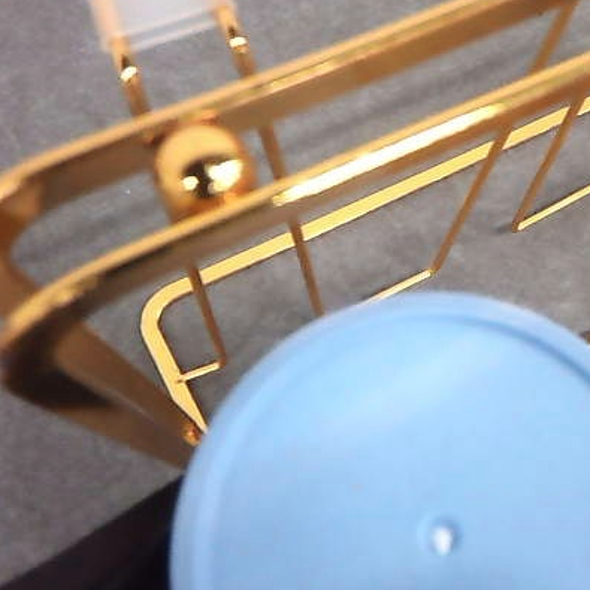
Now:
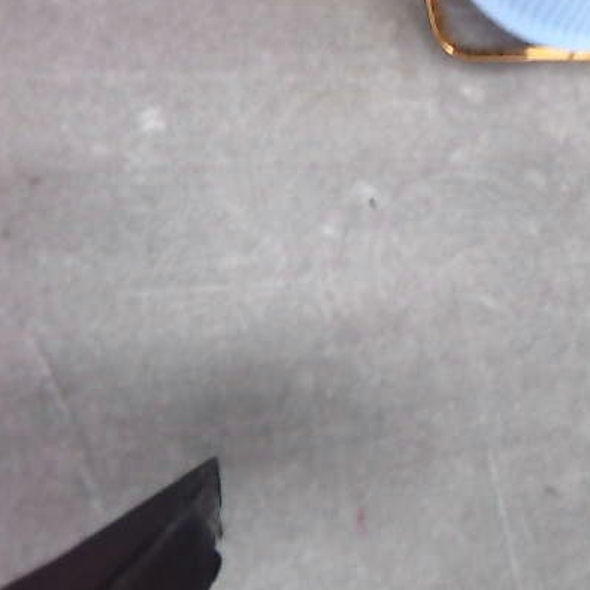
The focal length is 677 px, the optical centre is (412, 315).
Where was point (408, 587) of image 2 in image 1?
out of view
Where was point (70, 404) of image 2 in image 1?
out of view
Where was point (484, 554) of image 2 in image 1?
out of view
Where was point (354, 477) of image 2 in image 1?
out of view
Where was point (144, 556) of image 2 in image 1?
on the gripper
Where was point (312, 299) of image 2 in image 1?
out of view
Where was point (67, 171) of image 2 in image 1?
out of view
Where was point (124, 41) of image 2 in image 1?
out of view
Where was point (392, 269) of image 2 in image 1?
out of view
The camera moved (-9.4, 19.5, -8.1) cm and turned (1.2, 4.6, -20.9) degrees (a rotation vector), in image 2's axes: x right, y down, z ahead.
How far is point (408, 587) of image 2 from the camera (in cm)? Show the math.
Match in image 1: out of view, so can't triangulate
Estimated depth ≈ 21.8 cm
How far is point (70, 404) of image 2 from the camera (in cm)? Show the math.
Match in image 1: out of view, so can't triangulate
Estimated depth ≈ 20.4 cm
